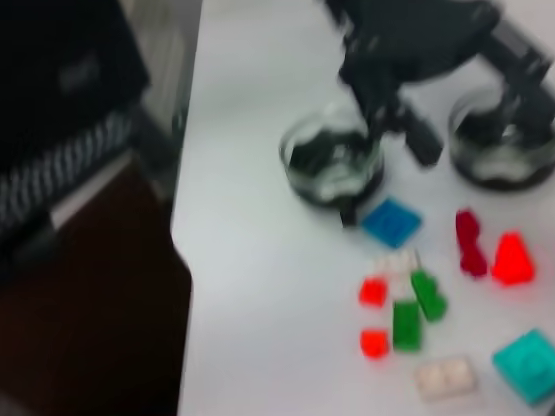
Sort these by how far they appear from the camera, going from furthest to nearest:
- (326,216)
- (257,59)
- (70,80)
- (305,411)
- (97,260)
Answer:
1. (97,260)
2. (70,80)
3. (257,59)
4. (326,216)
5. (305,411)

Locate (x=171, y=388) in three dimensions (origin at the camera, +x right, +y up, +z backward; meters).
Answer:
(-0.185, -0.315, -1.065)

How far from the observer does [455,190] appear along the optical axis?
0.44 metres

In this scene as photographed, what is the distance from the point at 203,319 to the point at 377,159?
6.47 inches

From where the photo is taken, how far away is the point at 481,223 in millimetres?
416

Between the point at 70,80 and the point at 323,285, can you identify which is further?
the point at 70,80

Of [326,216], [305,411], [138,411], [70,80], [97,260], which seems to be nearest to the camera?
[305,411]

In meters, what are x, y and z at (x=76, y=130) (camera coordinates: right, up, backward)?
(-0.248, 0.096, -0.748)

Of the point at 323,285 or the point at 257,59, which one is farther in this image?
the point at 257,59

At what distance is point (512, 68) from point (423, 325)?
0.527 feet

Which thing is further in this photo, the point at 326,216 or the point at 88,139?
the point at 88,139

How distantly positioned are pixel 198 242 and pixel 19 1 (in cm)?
34.4

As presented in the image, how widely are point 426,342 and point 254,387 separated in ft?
0.36

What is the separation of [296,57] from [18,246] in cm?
43.6

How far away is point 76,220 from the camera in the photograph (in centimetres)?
77.4

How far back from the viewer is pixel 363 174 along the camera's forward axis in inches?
16.50

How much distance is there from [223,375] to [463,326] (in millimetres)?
152

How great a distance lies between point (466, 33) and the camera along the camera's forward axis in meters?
0.30

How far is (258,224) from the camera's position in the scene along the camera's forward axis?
460mm

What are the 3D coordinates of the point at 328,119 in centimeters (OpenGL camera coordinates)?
(3.9, 6.8, -46.3)

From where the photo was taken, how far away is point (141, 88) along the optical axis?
2.569ft

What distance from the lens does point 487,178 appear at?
41.6cm

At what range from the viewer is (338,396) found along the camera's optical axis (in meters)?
0.36
